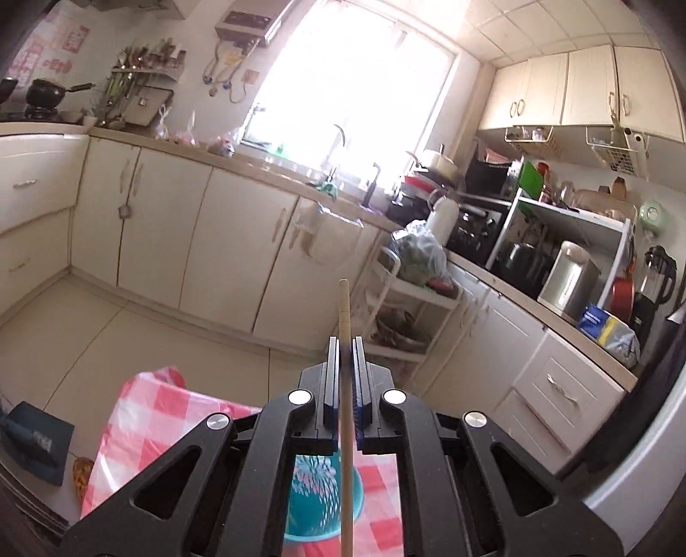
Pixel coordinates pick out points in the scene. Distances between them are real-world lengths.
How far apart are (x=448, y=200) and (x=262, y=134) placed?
113.0 cm

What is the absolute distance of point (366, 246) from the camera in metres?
1.13

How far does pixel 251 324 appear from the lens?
1165 mm

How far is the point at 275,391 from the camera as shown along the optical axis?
3.385ft

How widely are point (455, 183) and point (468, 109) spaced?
2.218 ft

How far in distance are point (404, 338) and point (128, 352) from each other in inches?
44.84

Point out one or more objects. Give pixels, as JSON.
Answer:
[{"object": "teal basket", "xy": [320, 506]}]

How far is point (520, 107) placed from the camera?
104.9 cm

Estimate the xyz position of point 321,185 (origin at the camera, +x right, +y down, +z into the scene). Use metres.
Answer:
(-0.090, -0.433, 1.179)

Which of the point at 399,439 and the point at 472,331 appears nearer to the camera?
the point at 399,439

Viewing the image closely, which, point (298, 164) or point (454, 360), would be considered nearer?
point (454, 360)

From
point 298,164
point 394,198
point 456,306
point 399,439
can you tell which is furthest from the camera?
point 394,198

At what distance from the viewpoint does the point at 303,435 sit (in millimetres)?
67

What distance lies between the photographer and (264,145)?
1.40 metres

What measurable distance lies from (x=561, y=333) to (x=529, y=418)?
272mm

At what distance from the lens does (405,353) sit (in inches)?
41.66

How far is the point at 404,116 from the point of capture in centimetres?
151.0

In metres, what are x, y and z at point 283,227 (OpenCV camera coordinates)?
(-0.230, -0.202, 1.027)
